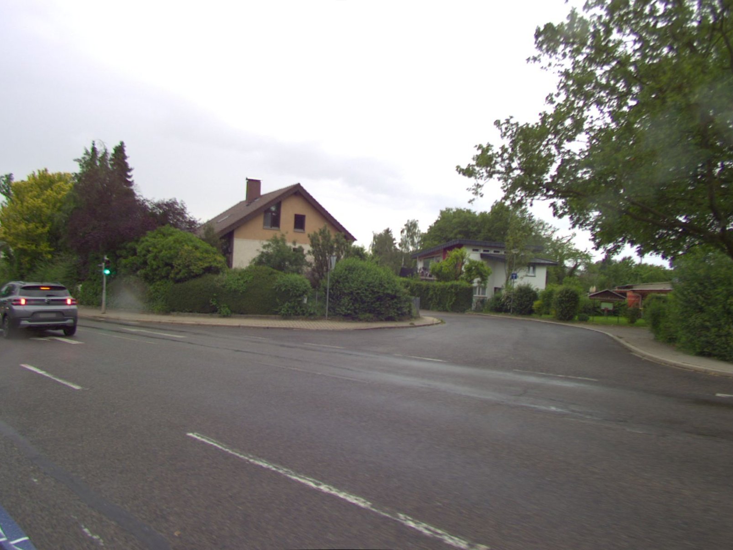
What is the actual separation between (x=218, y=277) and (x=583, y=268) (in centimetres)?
6345

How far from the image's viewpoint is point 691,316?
44.3ft

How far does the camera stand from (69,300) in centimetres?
1248

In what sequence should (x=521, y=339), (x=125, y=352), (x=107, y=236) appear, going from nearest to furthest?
1. (x=125, y=352)
2. (x=521, y=339)
3. (x=107, y=236)

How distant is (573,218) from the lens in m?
27.2

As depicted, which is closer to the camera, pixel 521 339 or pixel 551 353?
pixel 551 353

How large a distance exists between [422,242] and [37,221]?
166 feet

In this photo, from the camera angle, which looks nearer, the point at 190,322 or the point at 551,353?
the point at 551,353

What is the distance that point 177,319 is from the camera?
21588mm

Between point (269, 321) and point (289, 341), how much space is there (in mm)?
6821

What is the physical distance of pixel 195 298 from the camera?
70.7ft

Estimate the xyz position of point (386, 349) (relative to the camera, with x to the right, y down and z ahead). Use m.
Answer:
(0.53, 1.90, 12.06)

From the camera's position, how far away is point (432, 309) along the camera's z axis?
38.1m

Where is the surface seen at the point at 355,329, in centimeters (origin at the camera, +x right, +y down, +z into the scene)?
(-49, 228, 1969)

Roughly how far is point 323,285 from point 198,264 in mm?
6677

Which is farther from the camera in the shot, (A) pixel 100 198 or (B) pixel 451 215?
(B) pixel 451 215

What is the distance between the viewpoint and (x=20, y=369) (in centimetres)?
761

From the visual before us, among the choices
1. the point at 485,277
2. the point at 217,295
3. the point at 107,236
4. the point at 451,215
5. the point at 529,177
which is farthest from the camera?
the point at 451,215

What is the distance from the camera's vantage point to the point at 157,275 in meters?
22.9

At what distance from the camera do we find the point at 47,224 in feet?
118

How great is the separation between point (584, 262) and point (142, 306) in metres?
69.8

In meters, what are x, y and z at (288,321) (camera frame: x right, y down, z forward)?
(-3.53, 2.04, 20.43)

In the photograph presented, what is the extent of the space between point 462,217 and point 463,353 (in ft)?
179
